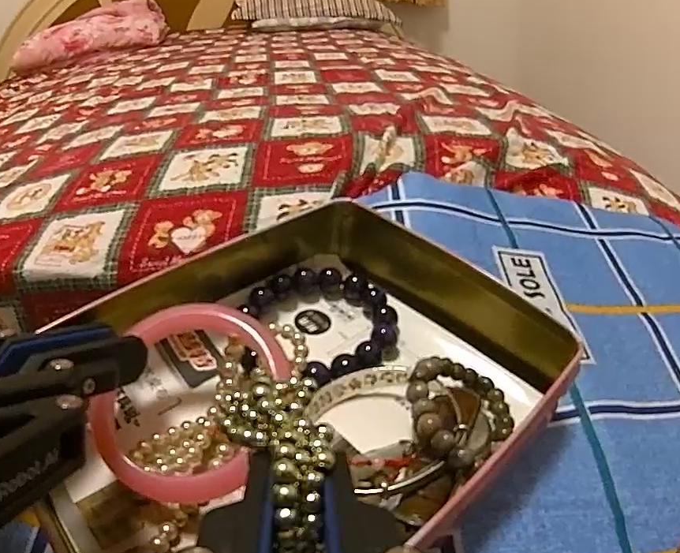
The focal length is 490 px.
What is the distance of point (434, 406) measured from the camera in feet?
0.550

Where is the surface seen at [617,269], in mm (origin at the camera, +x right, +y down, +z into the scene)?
(193, -11, 298)

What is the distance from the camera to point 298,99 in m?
0.695

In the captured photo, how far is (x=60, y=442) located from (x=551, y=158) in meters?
0.507

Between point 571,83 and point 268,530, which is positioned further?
point 571,83

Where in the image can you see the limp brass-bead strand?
[285, 424]

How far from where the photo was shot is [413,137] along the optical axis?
1.596ft

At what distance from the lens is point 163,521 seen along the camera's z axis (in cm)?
14.9

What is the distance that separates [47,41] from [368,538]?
1.974m

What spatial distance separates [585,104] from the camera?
171.2cm

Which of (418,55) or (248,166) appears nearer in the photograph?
(248,166)

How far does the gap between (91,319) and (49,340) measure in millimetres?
33

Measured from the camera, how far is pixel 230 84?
2.682ft

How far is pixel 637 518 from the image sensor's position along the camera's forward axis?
15.6cm

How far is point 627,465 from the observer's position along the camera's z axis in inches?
7.03

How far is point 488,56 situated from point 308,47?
1374 millimetres

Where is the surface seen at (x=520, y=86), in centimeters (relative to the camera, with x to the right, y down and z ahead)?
(91.2, -97.5, 219.2)

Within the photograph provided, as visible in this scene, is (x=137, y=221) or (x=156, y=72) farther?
(x=156, y=72)
